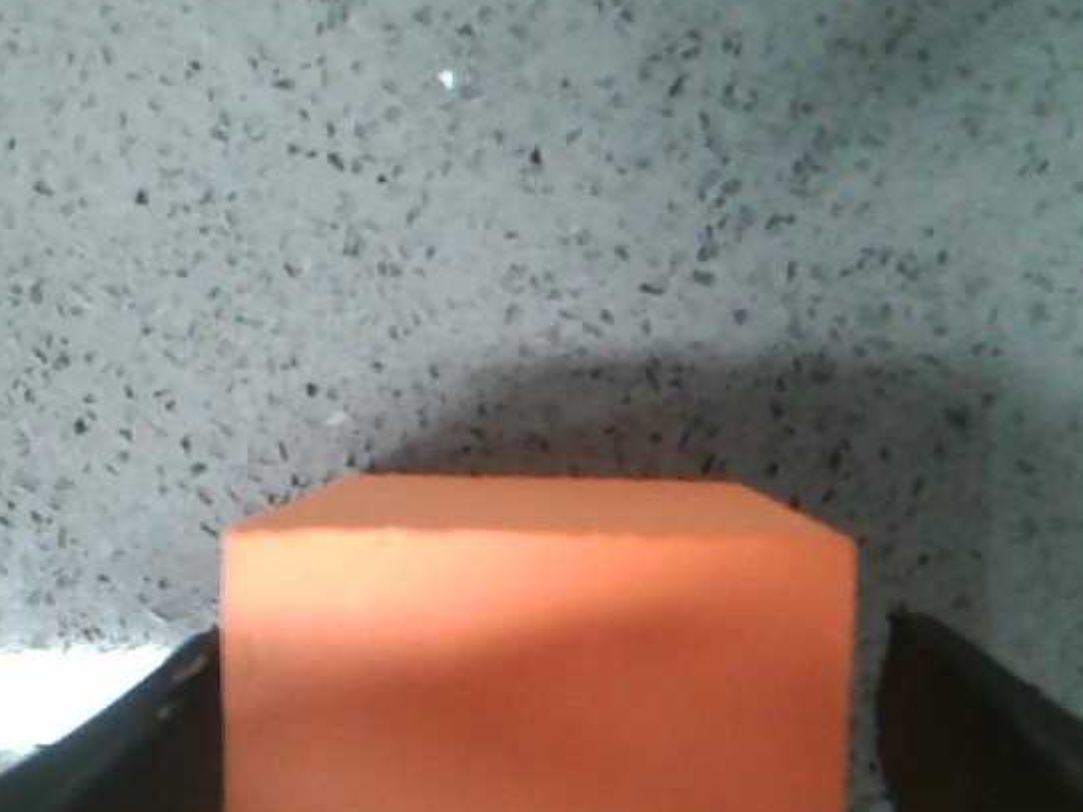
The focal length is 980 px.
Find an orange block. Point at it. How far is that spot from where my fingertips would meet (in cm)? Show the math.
Where the fingertips would meet: at (584, 699), depth: about 11.7 cm
Orange block: at (529, 703), depth: about 9.2 cm
Forward = object depth - fingertip depth = 9.2 - 11.7 = -2.5 cm
Right of the fingertips: about -0.6 cm
Down from the fingertips: about -0.6 cm
Total distance = sqrt(forward^2 + right^2 + down^2) = sqrt((-2.5)^2 + (-0.6)^2 + (-0.6)^2) = 2.6 cm
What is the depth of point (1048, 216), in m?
0.15
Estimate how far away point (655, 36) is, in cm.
15.3
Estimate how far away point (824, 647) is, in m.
0.09
